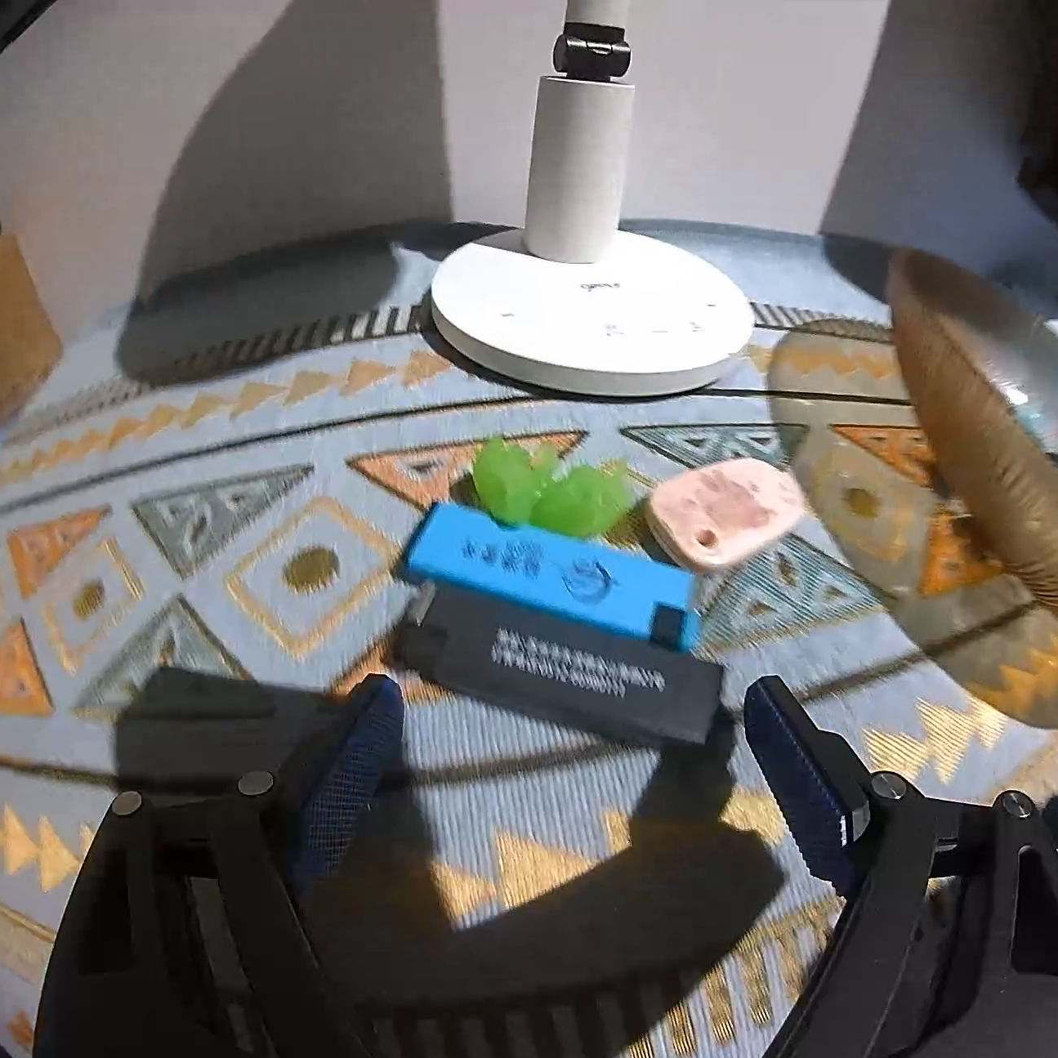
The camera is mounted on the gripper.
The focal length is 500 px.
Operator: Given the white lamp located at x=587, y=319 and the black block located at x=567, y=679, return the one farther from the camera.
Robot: The white lamp, by depth.
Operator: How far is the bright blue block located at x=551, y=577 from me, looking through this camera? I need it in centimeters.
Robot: 12.9 centimeters.
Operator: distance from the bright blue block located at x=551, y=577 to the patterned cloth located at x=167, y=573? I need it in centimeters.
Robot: Around 13.1 centimeters.
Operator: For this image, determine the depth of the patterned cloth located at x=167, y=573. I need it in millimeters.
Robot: The patterned cloth located at x=167, y=573 sits about 129 millimeters away.
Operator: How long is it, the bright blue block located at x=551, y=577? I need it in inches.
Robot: It measures roughly 3.0 inches.
